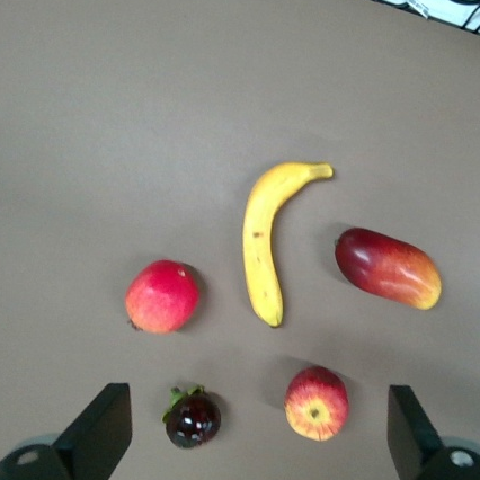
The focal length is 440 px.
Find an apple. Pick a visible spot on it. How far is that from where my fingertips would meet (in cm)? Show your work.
Where the fingertips would meet: at (259, 407), depth ~ 16.4 cm
Apple: at (316, 401), depth ~ 44.8 cm
Ahead = object depth - fingertip depth = 44.8 - 16.4 = 28.4 cm
Right of the fingertips ~ 4.1 cm
Down from the fingertips ~ 10.2 cm
Distance = sqrt(ahead**2 + right**2 + down**2) = sqrt(28.4**2 + 4.1**2 + 10.2**2) = 30.5 cm
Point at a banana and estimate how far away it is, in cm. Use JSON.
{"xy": [264, 238], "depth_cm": 47.6}
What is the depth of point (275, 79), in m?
0.504
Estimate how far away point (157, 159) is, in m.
0.518
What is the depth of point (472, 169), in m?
0.489
